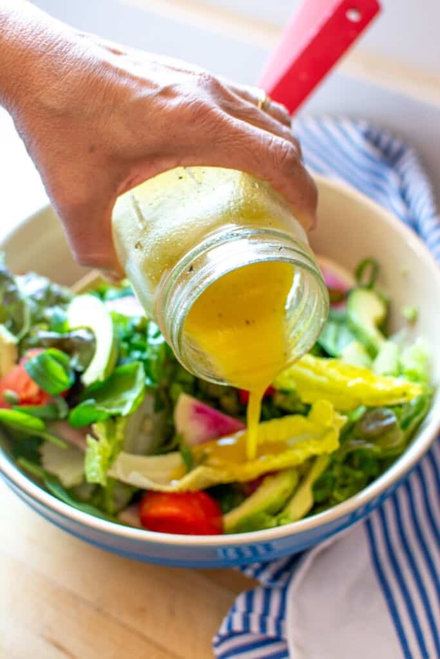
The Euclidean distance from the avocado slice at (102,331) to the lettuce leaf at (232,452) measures 10 cm.
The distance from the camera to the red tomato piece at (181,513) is 57 cm.
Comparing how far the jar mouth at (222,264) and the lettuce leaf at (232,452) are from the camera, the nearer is the jar mouth.
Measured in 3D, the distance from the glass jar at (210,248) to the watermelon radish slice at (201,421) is 14 cm.
